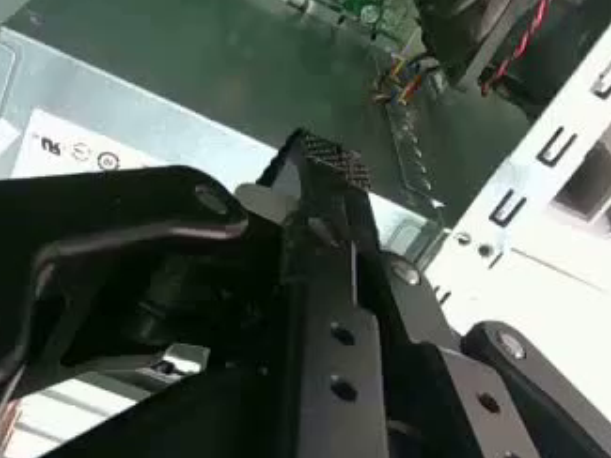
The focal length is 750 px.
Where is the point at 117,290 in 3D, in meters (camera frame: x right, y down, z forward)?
(-0.027, 0.009, 0.105)

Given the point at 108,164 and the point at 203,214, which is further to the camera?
the point at 108,164

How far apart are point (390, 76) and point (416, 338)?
208 millimetres

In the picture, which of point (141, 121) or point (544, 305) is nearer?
point (141, 121)

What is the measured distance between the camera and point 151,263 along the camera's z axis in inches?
4.17

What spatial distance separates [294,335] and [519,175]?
130mm

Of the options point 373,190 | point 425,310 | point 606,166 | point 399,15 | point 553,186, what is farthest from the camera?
point 606,166

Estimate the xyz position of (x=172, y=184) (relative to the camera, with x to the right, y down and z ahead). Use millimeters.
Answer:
(-21, -7, 114)

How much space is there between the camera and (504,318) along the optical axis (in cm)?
45.5

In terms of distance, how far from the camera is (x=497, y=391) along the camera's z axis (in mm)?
102

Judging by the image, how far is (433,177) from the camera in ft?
0.807

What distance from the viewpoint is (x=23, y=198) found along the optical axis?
94 mm

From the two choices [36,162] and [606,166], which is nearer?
[36,162]

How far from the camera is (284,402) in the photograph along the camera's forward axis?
8.1 centimetres

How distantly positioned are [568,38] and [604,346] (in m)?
0.321

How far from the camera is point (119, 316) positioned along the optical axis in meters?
0.108

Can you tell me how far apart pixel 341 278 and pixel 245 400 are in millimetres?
28

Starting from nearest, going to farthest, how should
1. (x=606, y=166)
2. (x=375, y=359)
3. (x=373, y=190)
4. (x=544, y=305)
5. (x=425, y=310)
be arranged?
(x=375, y=359) → (x=425, y=310) → (x=373, y=190) → (x=606, y=166) → (x=544, y=305)

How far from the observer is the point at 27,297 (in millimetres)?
79

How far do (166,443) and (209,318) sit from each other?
3.8cm

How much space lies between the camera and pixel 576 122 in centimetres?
19.6

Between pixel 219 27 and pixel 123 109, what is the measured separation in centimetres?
8.2

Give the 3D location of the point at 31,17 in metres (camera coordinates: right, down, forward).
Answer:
(-0.079, -0.061, 0.208)
